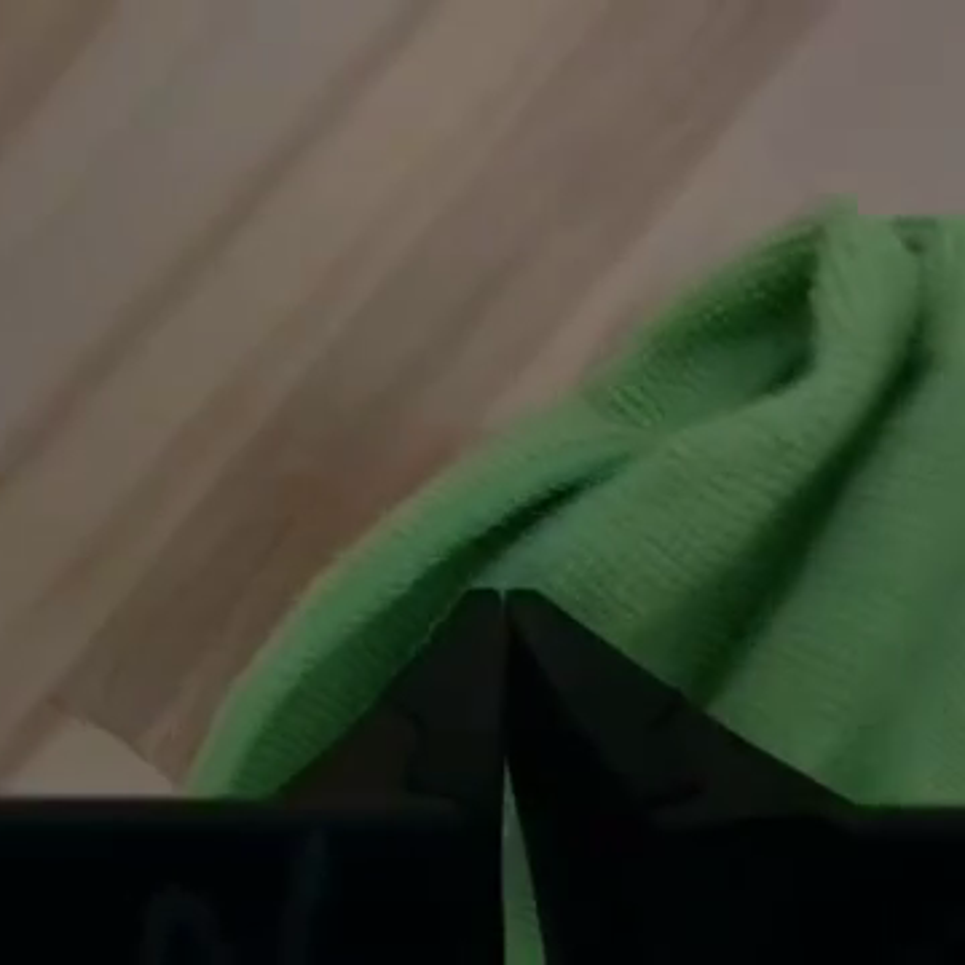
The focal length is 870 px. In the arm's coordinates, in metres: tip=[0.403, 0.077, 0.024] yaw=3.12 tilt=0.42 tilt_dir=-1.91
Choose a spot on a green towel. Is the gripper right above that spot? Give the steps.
Green towel: pixel (647, 580)
Spot straight below the gripper: (473, 619)
Offset right in the picture: about 0.019 m
Offset up in the picture: about 0.007 m
Picture right, in the arm's axes = (cos(yaw), sin(yaw)) = (cos(3.12), sin(3.12)) = (-1.000, 0.022)
Picture up, in the arm's axes = (-sin(yaw), cos(yaw)) = (-0.022, -1.000)
Move = offset right * picture right + offset up * picture up = 0.019 * (-1.000, 0.022) + 0.007 * (-0.022, -1.000) = (-0.019, -0.007) m
New position = tip + move = (0.403, 0.077) + (-0.019, -0.007) = (0.384, 0.070) m
Length of the move = sqrt((-0.019)^2 + (-0.007)^2) = 0.02025 m
Lined up (within 0.02 m)? 0.02025 >= 0.02, so no
